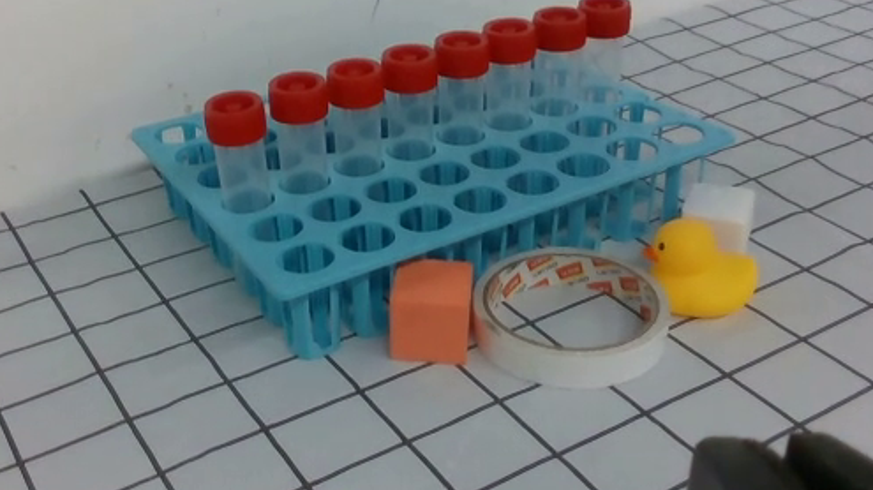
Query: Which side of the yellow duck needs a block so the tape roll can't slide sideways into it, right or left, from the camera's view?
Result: Left
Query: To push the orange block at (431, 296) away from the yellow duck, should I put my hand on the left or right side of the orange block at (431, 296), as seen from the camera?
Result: Right
